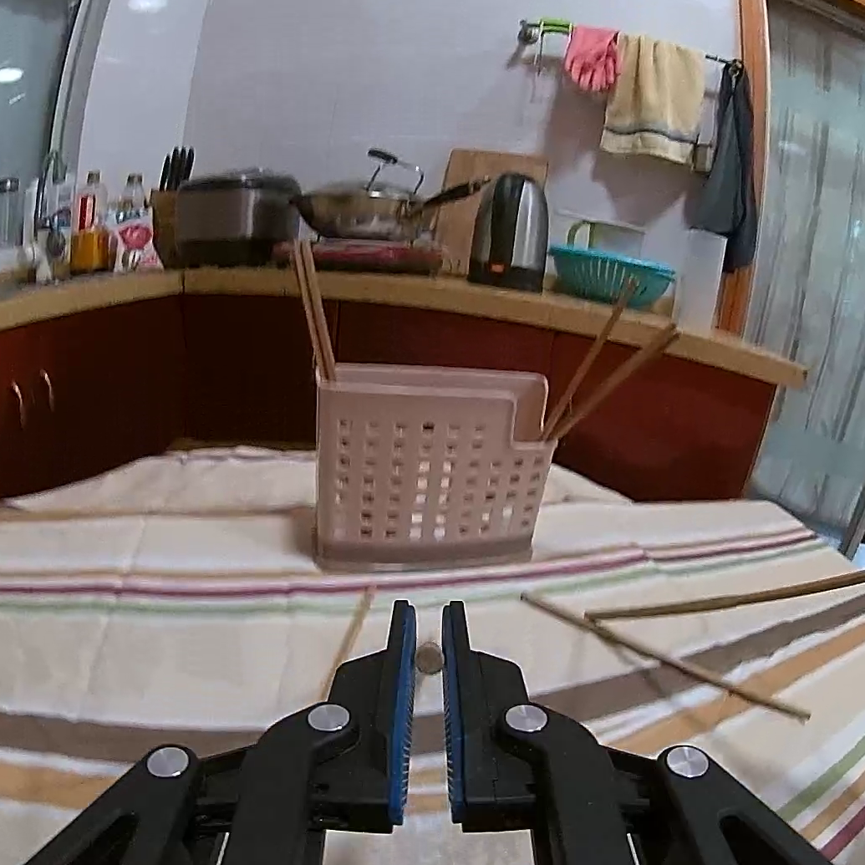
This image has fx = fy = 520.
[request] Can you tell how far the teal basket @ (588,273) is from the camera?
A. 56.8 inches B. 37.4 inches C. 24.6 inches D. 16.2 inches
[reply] B
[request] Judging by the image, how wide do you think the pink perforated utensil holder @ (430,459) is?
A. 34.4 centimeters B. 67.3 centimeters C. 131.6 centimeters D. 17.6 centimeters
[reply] D
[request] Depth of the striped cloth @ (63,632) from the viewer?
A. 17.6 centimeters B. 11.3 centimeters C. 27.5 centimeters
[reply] C
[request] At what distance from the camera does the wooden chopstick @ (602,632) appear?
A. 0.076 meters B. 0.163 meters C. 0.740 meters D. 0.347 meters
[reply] D
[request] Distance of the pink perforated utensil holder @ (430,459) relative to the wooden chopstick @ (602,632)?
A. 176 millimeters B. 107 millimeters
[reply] A
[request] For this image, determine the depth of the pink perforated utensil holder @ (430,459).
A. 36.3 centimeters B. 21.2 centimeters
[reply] A
